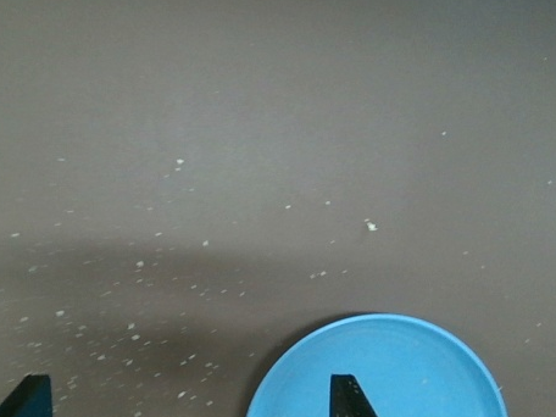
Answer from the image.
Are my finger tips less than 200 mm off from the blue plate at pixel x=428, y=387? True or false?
false
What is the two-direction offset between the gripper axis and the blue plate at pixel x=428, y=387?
169 mm to the right and 94 mm down
